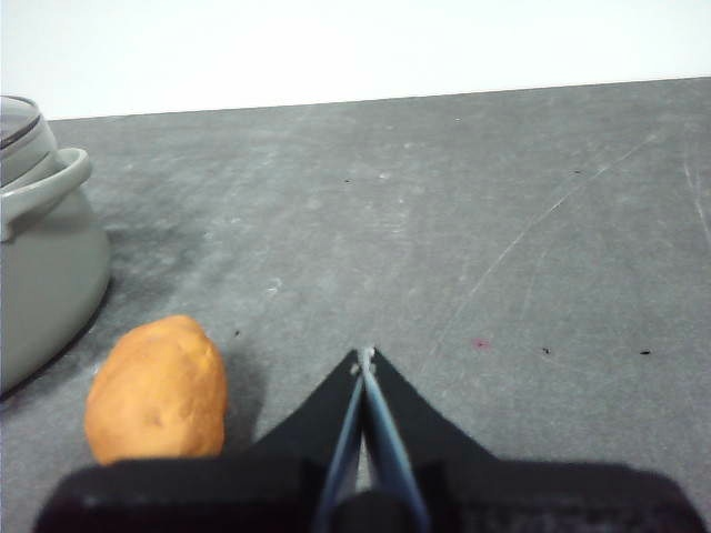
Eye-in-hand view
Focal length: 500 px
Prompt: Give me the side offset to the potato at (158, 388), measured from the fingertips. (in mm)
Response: 92 mm left.

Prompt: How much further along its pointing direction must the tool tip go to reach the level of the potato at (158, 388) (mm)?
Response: About 75 mm.

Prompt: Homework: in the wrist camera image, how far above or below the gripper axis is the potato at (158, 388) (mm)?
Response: 61 mm down.

